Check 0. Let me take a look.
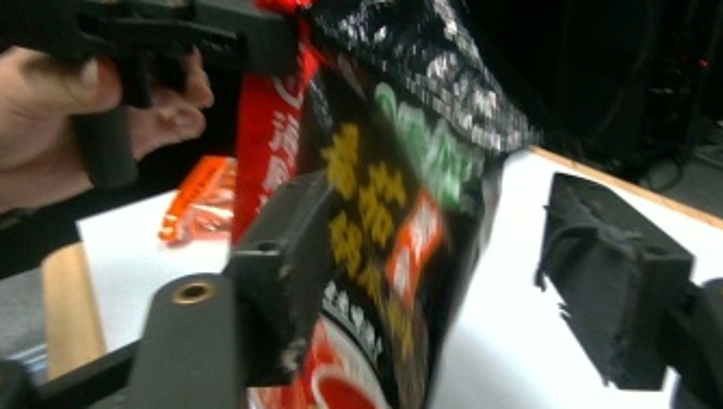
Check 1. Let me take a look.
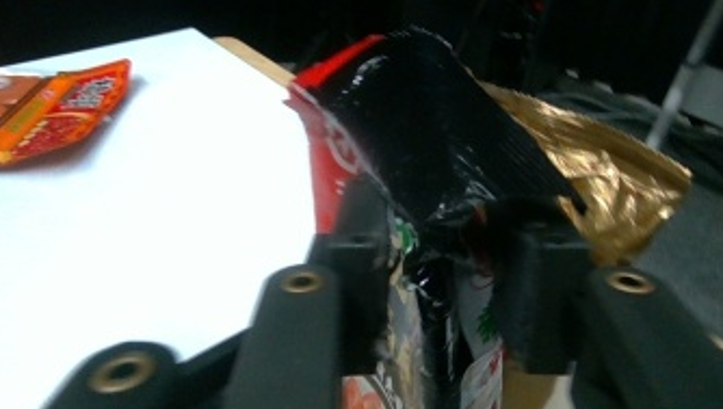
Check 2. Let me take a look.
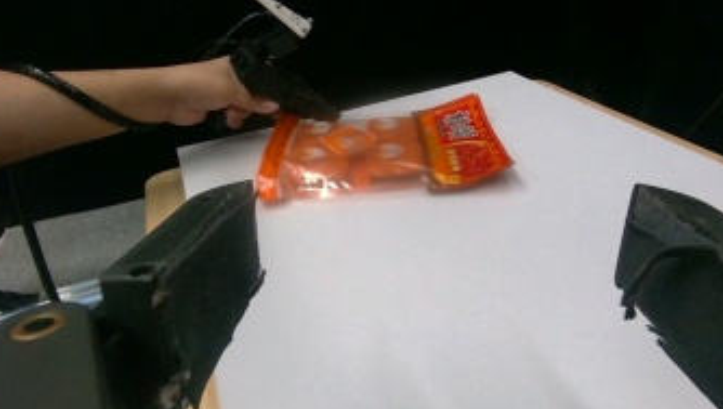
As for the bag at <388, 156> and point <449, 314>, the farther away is the bag at <388, 156>.
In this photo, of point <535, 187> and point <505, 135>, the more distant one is point <505, 135>.
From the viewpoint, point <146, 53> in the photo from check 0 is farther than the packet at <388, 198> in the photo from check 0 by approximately 5 cm.
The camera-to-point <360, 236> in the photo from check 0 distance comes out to 16 cm.
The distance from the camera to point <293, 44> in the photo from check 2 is 51 cm.
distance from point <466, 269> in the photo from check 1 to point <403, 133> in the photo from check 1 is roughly 4 cm
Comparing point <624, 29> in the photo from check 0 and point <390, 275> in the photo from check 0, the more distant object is point <624, 29> in the photo from check 0.
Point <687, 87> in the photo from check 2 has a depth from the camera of 136 cm.
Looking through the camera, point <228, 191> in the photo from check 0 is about 54 cm away.
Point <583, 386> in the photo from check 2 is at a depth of 27 cm.
